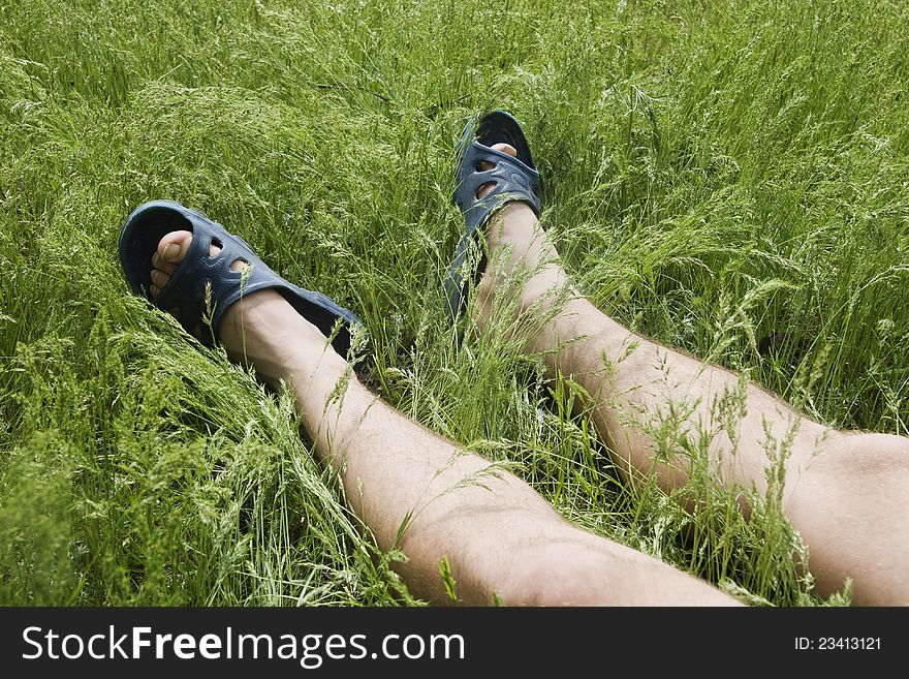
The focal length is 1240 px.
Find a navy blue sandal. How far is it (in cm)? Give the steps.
Location: (215, 275)
Endpoints: (120, 234), (364, 335)
Size in the image = sqrt((364 - 120)**2 + (335 - 234)**2) = 264 px
Actual size ~ 25.0 cm
Distance = focal length * actual size / size in the image = 1240 * 25.0 / 264 = 117.4 cm
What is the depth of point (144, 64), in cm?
146.9
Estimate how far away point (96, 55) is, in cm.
147.2
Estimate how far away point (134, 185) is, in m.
1.207
